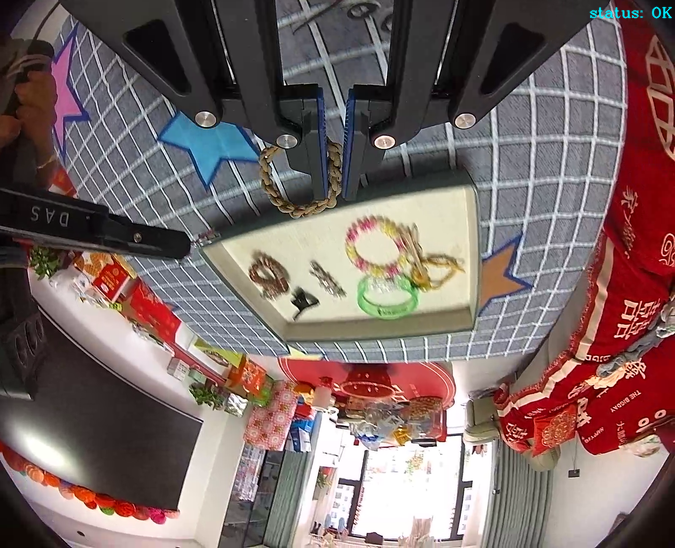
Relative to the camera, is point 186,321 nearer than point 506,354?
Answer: No
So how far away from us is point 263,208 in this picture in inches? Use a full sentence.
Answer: The camera sees point 263,208 at a depth of 10.2 inches.
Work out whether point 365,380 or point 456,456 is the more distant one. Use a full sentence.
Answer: Ranking point 365,380 and point 456,456 by depth, the farther comes out as point 456,456.
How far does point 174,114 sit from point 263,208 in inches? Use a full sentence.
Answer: In the real scene, point 263,208 and point 174,114 are separated by 5.5 inches, point to point.
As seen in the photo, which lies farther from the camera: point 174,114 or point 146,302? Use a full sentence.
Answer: Of point 174,114 and point 146,302, the more distant from the viewpoint is point 146,302.
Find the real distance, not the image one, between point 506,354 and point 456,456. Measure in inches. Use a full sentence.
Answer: Measured in 3D, the distance from point 506,354 to point 456,456 is 175.1 inches.
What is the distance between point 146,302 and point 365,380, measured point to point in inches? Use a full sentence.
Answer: The distance from point 146,302 to point 365,380 is 55.5 inches.
